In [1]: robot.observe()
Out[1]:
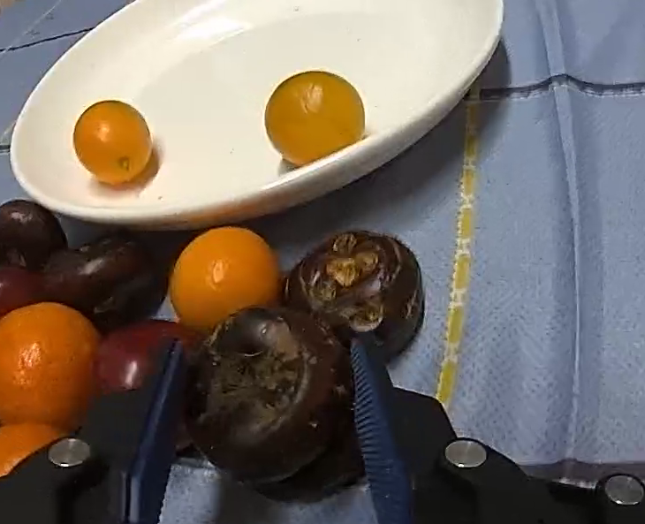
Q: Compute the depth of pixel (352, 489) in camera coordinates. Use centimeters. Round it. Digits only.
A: 14
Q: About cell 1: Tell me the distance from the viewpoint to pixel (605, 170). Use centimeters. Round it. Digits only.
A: 18
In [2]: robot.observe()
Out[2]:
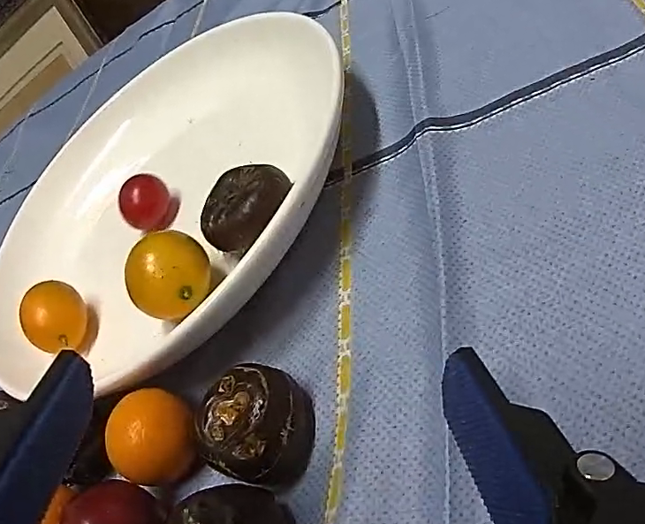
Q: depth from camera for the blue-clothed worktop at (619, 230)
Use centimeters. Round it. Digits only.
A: 16
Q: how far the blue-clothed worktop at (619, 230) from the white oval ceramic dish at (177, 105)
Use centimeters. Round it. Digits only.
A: 29
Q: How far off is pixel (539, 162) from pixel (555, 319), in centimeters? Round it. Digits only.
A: 6
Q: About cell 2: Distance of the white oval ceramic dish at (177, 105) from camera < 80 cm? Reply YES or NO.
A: YES
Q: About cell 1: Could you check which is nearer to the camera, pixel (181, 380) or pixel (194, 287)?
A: pixel (181, 380)
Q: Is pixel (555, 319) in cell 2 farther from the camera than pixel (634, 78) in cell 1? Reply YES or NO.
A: NO
